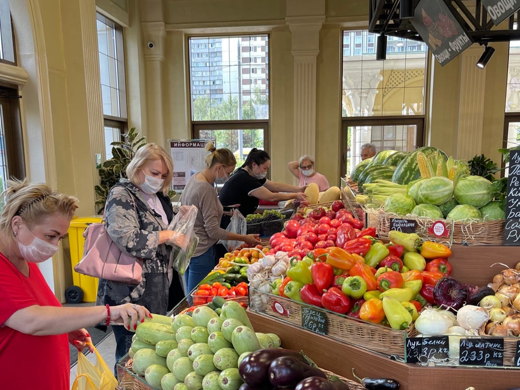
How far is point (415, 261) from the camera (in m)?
2.11
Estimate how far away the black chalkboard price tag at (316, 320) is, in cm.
181.6
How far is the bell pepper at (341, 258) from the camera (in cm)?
198.5
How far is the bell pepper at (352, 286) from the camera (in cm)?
181.2
